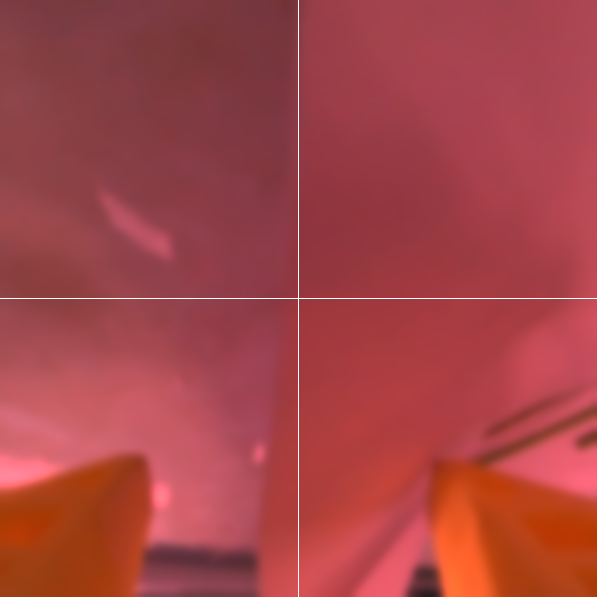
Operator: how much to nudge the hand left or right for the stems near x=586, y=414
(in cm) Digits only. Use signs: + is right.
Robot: 13.3
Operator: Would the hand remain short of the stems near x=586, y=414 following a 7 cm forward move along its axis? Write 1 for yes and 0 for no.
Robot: 1
